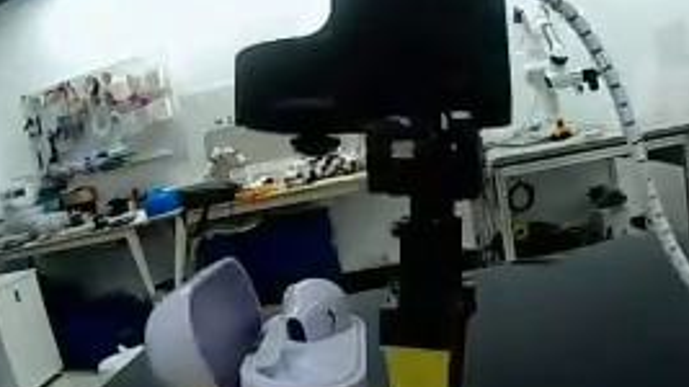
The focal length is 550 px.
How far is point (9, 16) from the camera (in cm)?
334.6
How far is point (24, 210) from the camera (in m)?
3.08
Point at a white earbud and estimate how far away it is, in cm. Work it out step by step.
Pixel: (313, 305)
Edge pixels: (282, 317), (344, 301)
Span in pixels = √((344 - 282)² + (317 - 301)²) = 64 px
Actual span ≈ 1.4 cm
Depth = focal length × actual span / span in pixels = 550 × 1.4 / 64 = 12.0 cm
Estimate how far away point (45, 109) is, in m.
3.32
